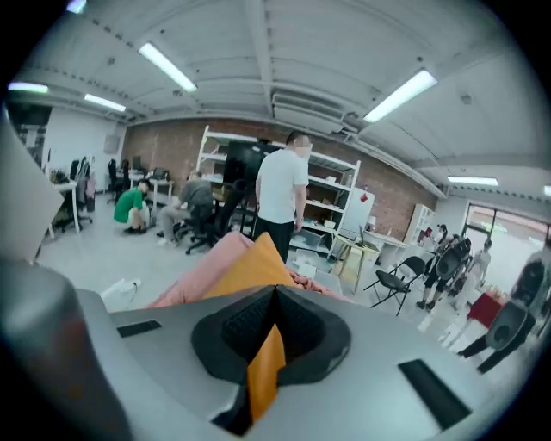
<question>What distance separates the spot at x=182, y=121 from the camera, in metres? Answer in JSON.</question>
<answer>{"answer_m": 2.54}</answer>
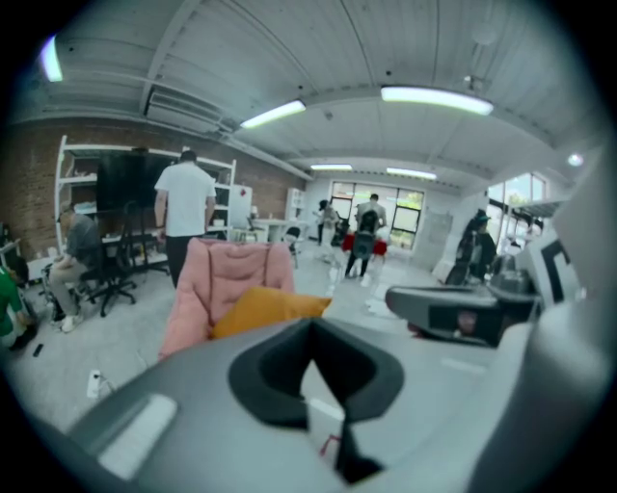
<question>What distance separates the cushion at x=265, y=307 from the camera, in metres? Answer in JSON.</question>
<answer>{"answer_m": 0.56}</answer>
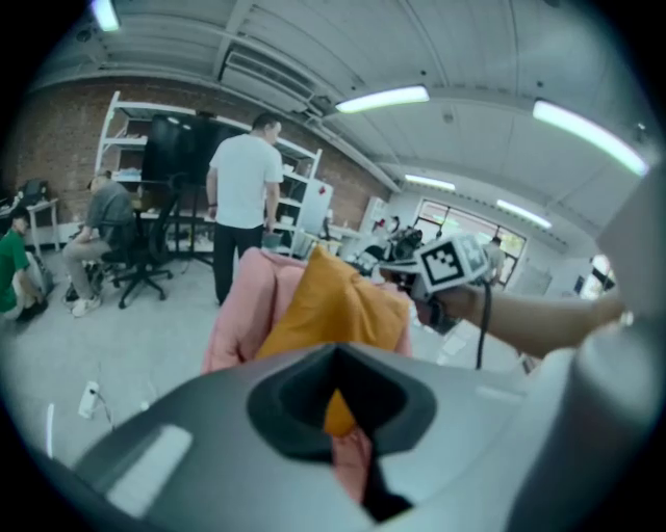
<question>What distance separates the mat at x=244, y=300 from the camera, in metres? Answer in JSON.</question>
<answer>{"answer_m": 0.41}</answer>
